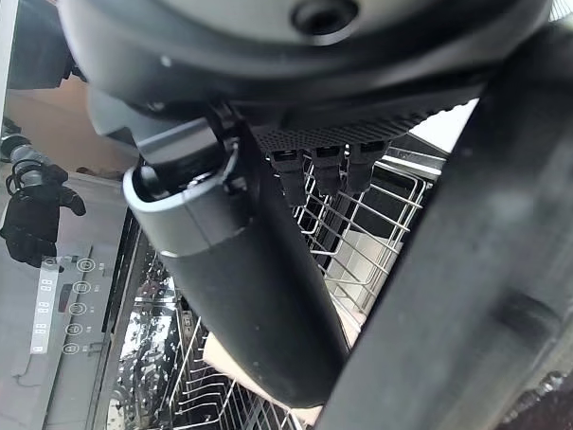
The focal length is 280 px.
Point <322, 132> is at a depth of eighty-four millimetres.
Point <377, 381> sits fifty-two millimetres from the camera.
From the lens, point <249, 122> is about sixty-one millimetres away.
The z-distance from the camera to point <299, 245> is sixty-seven millimetres.
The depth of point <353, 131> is eighty-five millimetres.
